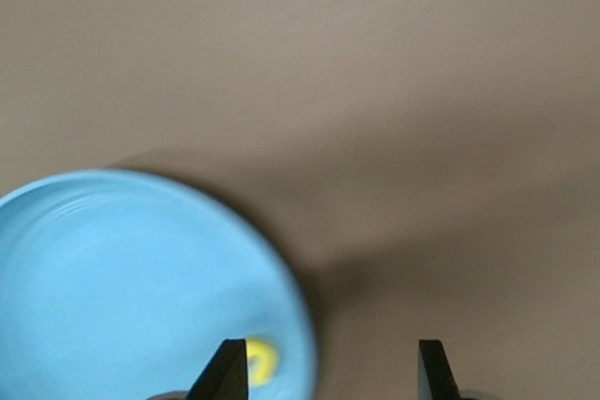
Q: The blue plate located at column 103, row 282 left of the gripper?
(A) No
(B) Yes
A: B
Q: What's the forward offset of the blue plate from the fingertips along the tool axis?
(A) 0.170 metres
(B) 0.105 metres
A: B
